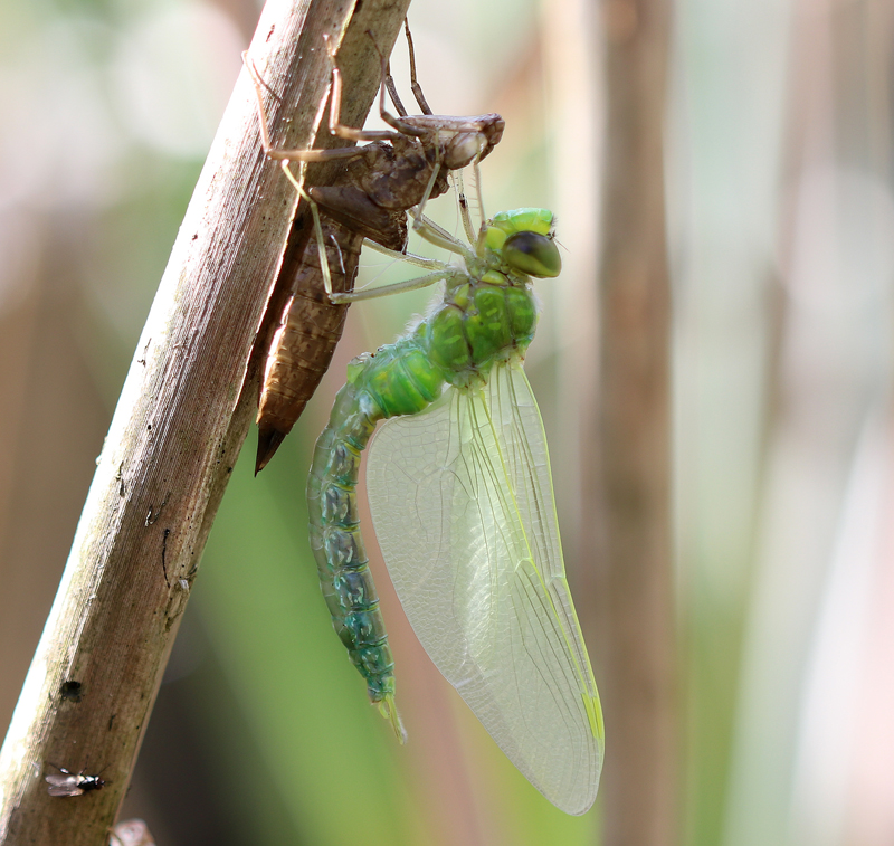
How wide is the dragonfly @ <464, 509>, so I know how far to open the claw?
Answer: 3 cm
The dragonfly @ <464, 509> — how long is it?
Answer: 7 cm
